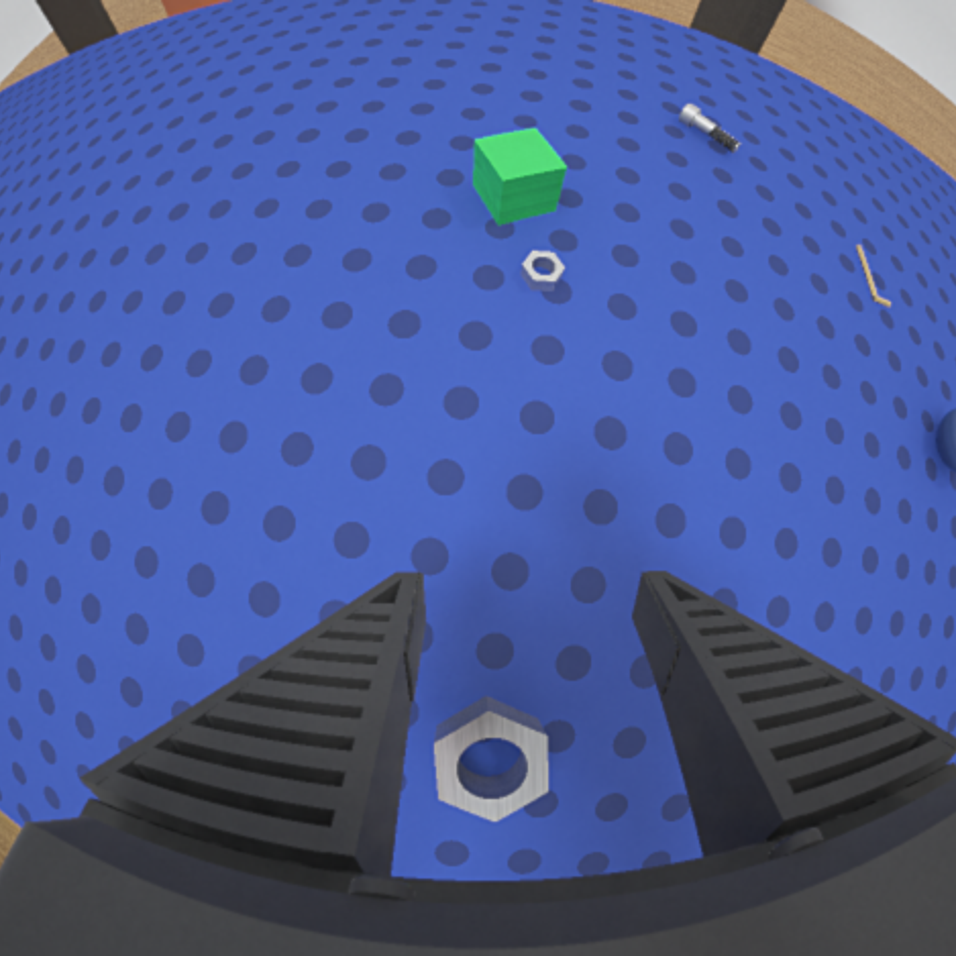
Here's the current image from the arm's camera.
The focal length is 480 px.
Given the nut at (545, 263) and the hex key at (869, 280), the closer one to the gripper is the nut.
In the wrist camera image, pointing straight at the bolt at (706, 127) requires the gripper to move up.
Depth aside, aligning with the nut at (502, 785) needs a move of 0.00m to the left and 0.11m down.
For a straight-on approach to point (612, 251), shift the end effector 0.05m to the right and 0.07m up.
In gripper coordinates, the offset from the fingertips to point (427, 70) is 0.05m to the left, 0.21m up and 0.24m forward.
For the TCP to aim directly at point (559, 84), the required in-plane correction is 0.04m to the right and 0.20m up.
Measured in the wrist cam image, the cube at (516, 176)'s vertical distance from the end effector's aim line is 0.10m up.
